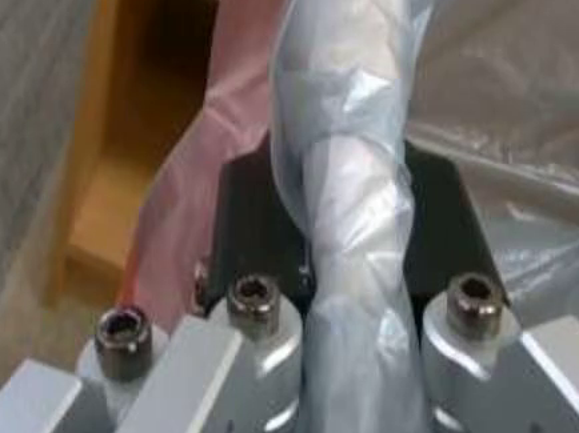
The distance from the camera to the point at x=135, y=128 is 58 cm.
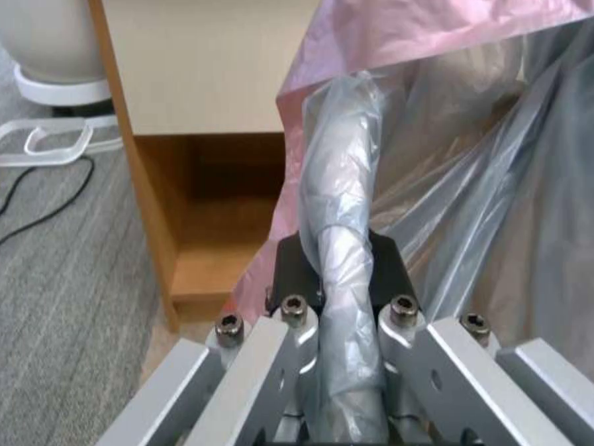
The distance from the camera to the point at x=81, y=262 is 63 cm.
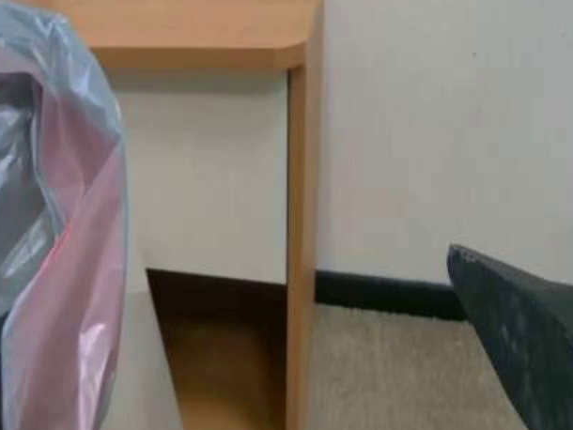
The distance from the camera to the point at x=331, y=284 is 86 cm.
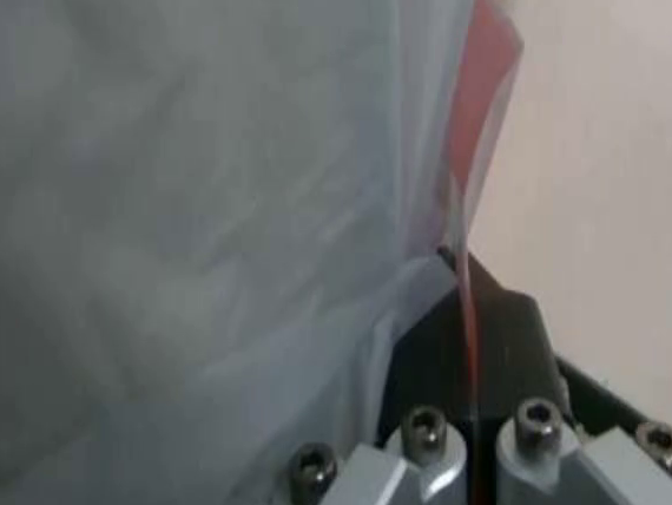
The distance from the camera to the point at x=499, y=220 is 71 cm.
